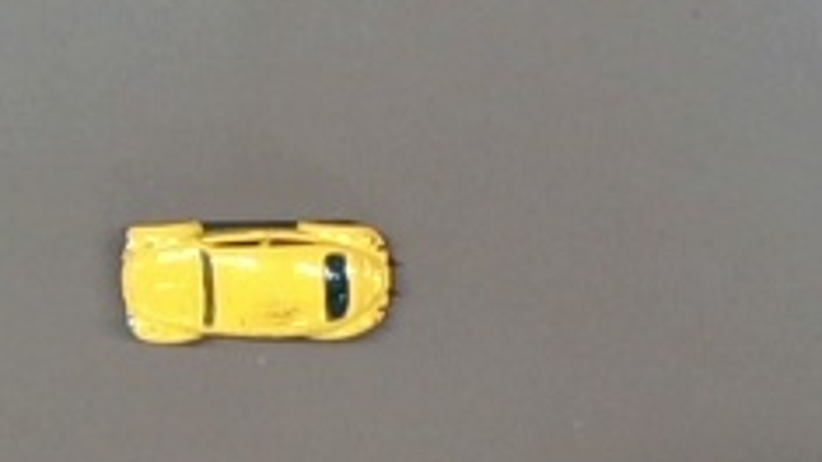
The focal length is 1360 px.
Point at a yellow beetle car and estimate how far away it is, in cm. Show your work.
Pixel: (313, 281)
Edge pixels: (124, 281), (390, 281)
Size in the image = 390 - 124 = 266 px
Physical size ~ 10.4 cm
Distance from the camera = focal length * physical size / size in the image = 1360 * 10.4 / 266 = 53.2 cm
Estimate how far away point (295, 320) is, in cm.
52.4
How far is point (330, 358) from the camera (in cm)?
56.2
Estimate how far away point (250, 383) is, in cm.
56.5
